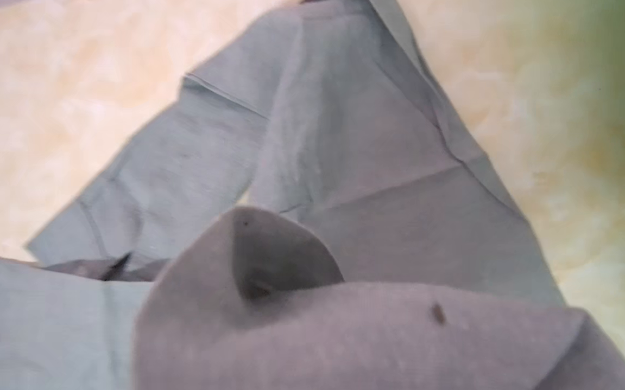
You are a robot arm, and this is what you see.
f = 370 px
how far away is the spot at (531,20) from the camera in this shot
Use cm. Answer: 21.6
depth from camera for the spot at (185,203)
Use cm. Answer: 25.2
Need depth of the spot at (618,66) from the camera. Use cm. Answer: 19.7
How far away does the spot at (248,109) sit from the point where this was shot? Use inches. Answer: 10.0
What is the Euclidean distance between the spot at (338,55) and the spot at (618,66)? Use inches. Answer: 6.2
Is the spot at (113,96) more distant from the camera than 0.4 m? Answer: No.
